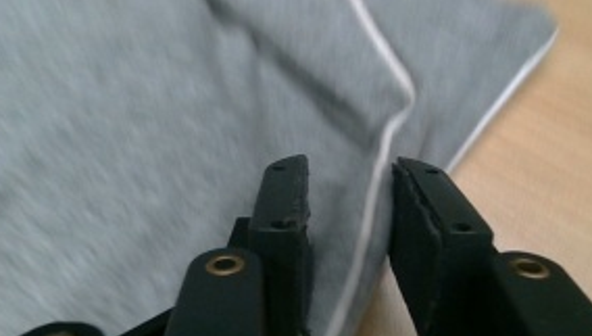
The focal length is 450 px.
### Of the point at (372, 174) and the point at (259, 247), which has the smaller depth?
point at (259, 247)

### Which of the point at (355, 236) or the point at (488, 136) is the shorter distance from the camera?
point at (355, 236)

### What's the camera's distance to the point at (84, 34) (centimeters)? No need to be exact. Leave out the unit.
14

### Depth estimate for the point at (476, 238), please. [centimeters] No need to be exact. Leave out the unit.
7

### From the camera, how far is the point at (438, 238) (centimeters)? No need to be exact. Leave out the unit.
7

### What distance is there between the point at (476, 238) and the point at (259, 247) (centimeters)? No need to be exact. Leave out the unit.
4

